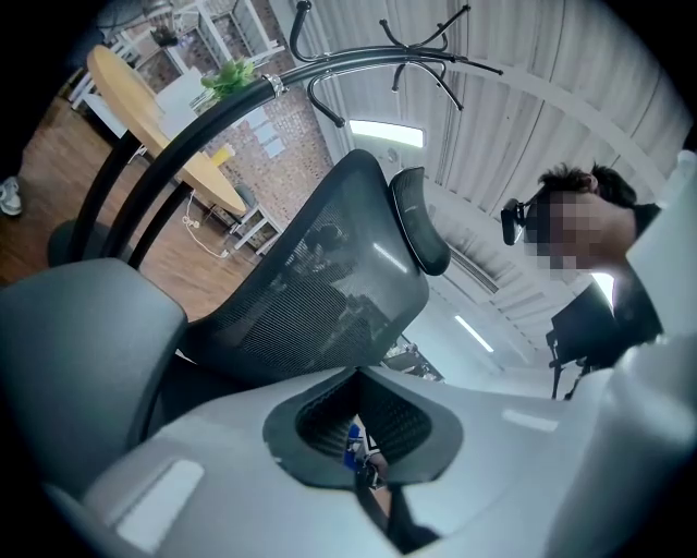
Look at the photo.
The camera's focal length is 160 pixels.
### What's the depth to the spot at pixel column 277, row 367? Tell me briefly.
About 26.7 cm from the camera.

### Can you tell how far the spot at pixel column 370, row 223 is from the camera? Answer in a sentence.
The spot at pixel column 370, row 223 sits about 32.7 cm away.

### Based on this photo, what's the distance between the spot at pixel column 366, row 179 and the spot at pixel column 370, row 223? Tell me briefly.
Looks like 9.0 cm.

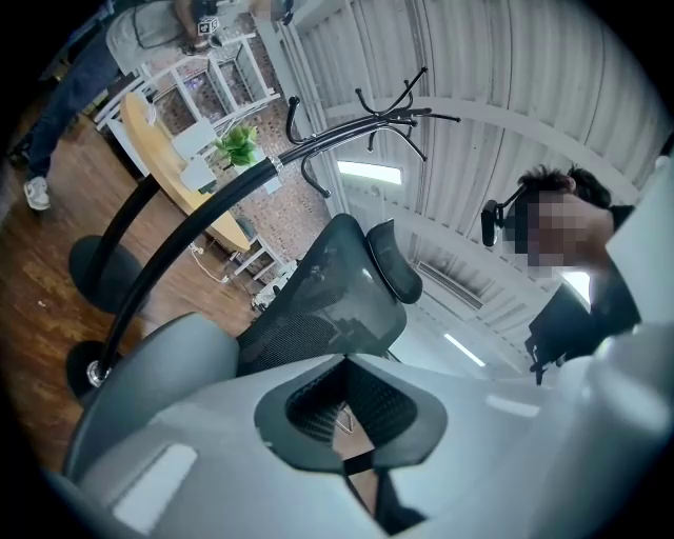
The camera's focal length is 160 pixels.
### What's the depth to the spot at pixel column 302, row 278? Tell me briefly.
About 34.7 cm from the camera.

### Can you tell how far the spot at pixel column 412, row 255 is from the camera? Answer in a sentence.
The spot at pixel column 412, row 255 sits about 328.8 cm away.

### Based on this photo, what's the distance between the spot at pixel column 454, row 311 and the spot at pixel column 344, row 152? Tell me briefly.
Looks like 374.3 cm.

